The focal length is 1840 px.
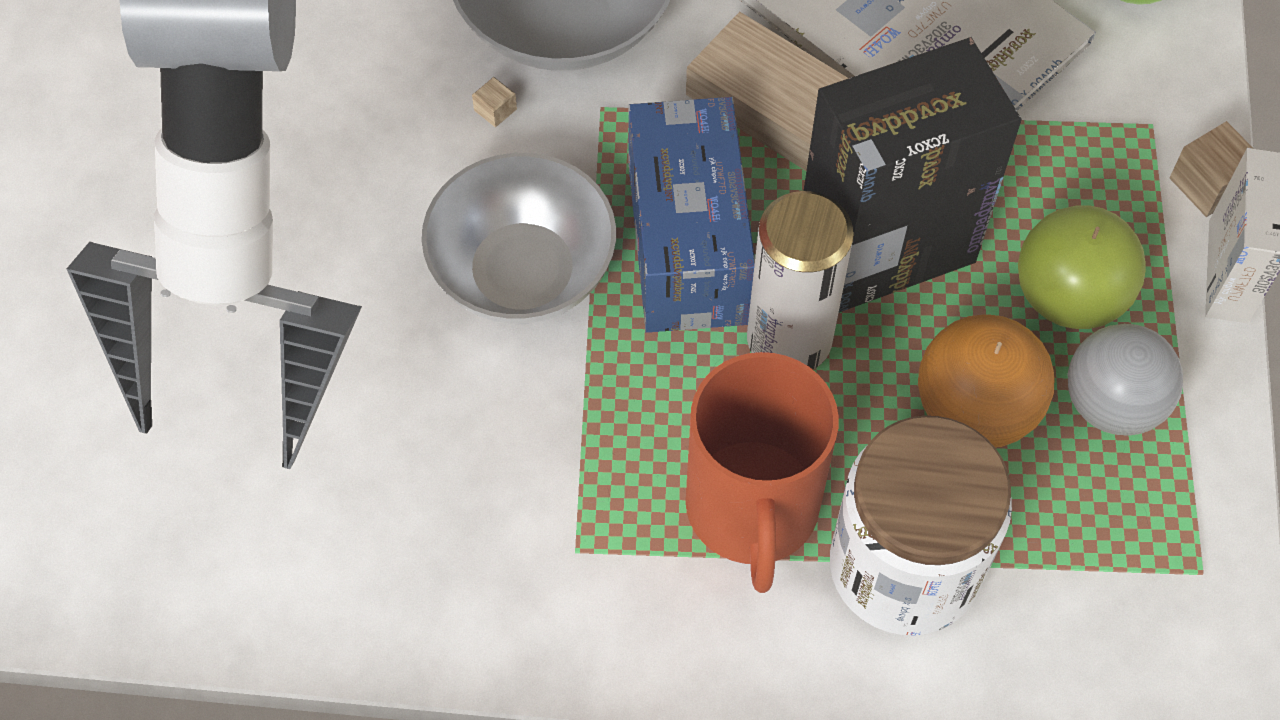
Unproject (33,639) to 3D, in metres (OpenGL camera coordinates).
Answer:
(-0.349, -0.161, -1.056)

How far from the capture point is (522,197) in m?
1.174

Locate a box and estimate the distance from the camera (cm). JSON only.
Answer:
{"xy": [913, 165], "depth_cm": 102.6}

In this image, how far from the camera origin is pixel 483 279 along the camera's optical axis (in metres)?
1.160

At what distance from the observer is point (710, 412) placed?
1044mm

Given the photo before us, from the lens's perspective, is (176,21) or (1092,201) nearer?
(176,21)

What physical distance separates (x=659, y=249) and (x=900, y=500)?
22.6 cm

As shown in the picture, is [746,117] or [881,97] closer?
[881,97]

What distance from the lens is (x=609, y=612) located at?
3.491 feet

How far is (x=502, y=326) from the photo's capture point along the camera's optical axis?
1152 millimetres

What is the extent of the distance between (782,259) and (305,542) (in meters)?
0.328

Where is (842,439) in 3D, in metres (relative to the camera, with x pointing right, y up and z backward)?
(0.123, -0.048, -1.113)

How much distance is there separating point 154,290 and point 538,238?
0.245m

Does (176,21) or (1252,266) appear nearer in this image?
(176,21)

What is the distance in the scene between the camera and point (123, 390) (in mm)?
965

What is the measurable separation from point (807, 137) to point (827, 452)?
274mm

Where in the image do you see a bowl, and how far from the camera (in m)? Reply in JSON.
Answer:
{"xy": [519, 237], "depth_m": 1.174}

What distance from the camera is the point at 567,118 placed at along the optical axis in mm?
1225

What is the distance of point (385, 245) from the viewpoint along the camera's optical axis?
1.179 m
